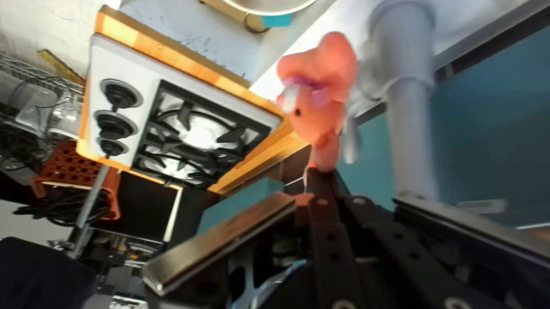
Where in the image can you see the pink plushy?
(316, 107)

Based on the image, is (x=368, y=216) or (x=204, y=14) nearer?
(x=368, y=216)

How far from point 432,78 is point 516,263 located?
6.72 inches

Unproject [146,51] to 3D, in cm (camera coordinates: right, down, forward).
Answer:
(-13.2, -10.6, 32.5)

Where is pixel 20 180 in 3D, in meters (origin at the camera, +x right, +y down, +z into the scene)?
(-0.949, 0.099, 1.182)

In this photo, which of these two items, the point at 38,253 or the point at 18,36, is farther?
the point at 18,36

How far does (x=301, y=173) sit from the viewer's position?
1.377ft

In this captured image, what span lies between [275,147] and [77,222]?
0.960 metres

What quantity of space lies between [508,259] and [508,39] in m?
0.208

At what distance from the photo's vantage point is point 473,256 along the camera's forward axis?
0.103m

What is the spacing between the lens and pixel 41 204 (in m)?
1.227

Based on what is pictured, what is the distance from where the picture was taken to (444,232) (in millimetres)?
109

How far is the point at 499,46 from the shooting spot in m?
0.236

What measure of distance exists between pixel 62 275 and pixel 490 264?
111.8cm

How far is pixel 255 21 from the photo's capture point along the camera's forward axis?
15.04 inches

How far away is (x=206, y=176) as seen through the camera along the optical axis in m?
0.499

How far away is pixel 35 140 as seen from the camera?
1.198 m

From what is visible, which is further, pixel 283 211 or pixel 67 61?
pixel 67 61
